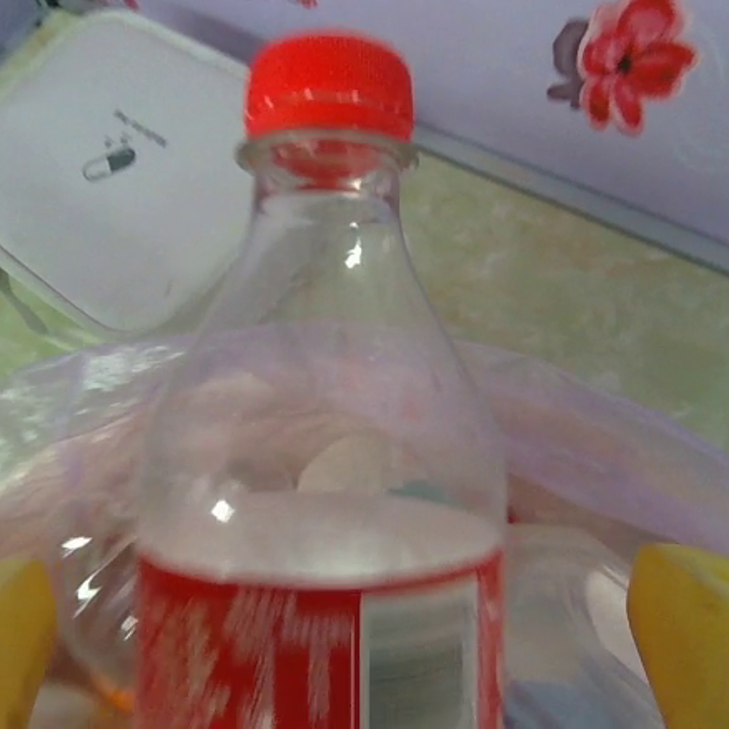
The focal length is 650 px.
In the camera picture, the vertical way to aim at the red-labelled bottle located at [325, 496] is up.
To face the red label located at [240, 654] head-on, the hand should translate 0.5 inches to the left and 0.0 inches down.
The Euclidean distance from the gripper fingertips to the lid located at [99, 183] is 16.7 inches.
